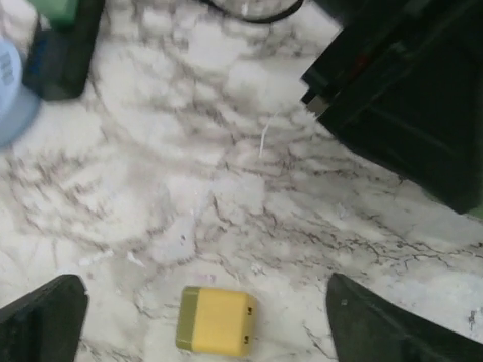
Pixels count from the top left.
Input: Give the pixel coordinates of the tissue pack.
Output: This photo doesn't show any tissue pack.
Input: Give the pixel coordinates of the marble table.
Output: x=122, y=185
